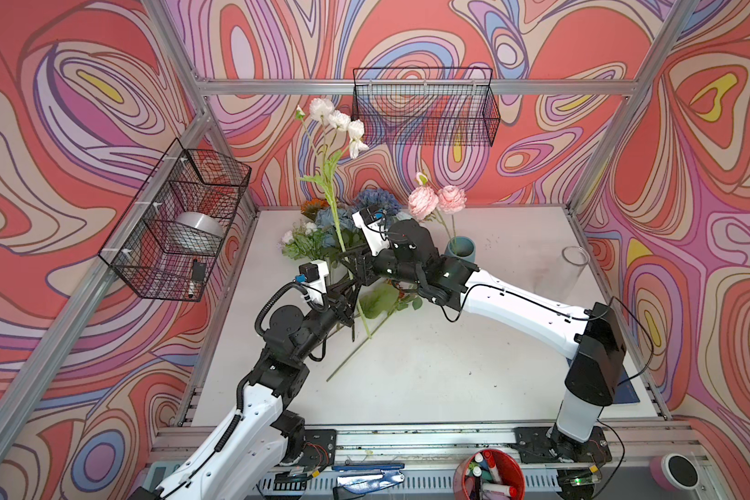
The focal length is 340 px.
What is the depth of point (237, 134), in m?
1.04
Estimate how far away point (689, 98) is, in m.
0.78
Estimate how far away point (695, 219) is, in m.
0.76
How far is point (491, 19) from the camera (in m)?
0.84
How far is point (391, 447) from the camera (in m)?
0.76
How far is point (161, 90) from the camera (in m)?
0.81
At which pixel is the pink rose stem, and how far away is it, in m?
(425, 203), 0.743 m
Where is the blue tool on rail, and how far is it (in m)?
(355, 478), 0.690 m
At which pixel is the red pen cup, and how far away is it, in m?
(490, 474), 0.650 m
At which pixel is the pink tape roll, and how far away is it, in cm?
(662, 475), 68.1 cm
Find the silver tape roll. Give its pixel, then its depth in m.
(198, 232), 0.712 m
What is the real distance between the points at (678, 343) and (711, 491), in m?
0.30
